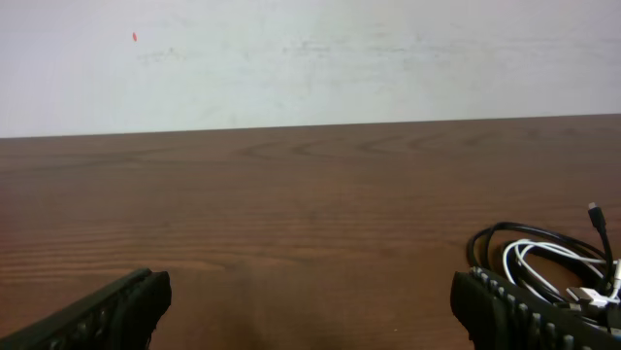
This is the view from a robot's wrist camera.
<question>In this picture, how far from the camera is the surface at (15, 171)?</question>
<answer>About 18.4in</answer>
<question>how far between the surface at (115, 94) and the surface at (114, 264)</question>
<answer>About 14.0in</answer>
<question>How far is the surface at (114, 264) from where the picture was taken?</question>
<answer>About 12.4in</answer>
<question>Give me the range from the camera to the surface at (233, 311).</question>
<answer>About 10.7in</answer>
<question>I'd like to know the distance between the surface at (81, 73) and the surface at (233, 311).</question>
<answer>About 19.6in</answer>
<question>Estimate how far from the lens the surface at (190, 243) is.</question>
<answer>About 13.4in</answer>
